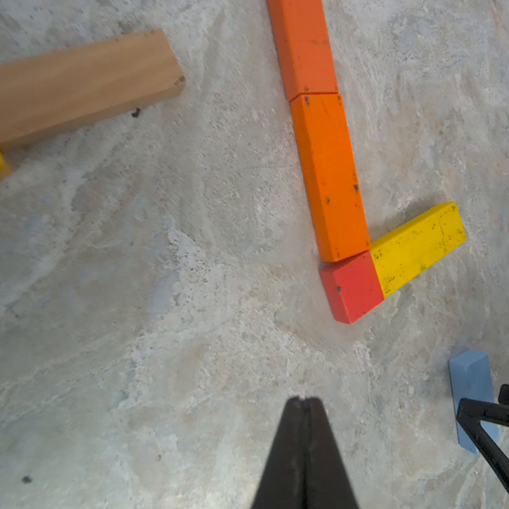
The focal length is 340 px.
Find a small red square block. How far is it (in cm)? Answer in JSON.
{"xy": [351, 281], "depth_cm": 19.5}
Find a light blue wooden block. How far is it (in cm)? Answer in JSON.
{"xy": [471, 378], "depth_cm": 24.6}
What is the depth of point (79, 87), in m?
0.14
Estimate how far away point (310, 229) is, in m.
0.20
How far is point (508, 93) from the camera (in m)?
0.33
